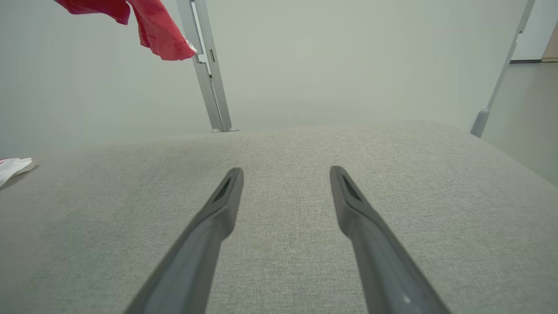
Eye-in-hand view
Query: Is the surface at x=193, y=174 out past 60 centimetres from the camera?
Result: No
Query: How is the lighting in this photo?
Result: Soft and fairly even
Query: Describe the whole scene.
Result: Two dark gripper fingers reach in from the bottom edge over a wide, empty, grey-beige textured surface. Behind it is a pale panel with metal posts, and a red piece of cloth hangs in at the top left. A small white item with some red on it lies at the left edge.
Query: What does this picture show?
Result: It shows two dark gripper fingers over a plain grey-beige fabric-like surface, with a red cloth hanging into view at the top left.
